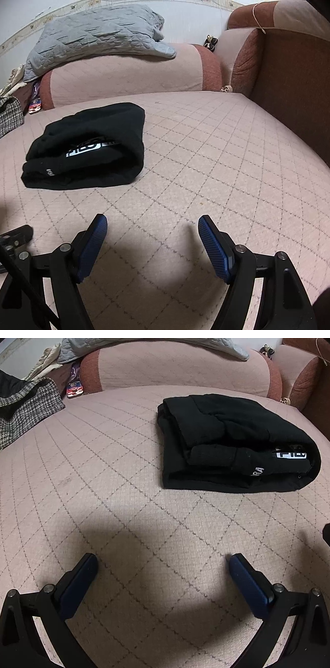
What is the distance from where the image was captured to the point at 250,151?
9.30 inches

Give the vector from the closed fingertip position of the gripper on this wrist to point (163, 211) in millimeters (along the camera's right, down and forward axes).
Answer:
(9, 1, 27)

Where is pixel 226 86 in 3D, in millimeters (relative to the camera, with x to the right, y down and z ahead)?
(264, -336, 572)

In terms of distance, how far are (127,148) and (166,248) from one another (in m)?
0.102

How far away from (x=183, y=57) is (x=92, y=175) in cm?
55.8

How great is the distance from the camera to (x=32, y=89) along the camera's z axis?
449 millimetres

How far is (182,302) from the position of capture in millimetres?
84

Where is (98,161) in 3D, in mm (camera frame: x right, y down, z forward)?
(-68, -4, 151)

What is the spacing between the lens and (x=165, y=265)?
109mm

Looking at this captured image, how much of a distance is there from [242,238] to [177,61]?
590 mm

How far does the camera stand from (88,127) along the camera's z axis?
0.146 meters

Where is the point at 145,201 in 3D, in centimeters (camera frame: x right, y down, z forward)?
(-2.1, 3.9, 16.3)

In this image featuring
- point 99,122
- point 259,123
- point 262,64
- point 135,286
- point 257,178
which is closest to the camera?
point 135,286

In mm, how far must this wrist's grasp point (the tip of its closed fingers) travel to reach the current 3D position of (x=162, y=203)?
37

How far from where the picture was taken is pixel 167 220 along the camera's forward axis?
144mm

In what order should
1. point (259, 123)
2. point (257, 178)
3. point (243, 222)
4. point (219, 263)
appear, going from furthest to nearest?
point (259, 123) > point (257, 178) > point (243, 222) > point (219, 263)

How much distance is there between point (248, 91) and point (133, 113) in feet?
2.007

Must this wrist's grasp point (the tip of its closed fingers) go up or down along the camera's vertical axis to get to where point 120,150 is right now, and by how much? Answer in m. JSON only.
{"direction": "up", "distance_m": 0.060}

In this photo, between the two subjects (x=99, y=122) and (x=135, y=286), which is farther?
(x=99, y=122)

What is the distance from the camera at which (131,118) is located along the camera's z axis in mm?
207

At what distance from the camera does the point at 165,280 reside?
9.9 centimetres

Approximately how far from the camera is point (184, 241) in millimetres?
126

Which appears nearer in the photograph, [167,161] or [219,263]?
[219,263]

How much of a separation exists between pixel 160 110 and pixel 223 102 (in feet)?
0.689

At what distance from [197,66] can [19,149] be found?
63.9cm

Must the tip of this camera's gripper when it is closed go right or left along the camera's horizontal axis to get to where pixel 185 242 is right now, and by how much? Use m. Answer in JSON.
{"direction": "right", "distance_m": 0.028}

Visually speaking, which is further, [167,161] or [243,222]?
[167,161]
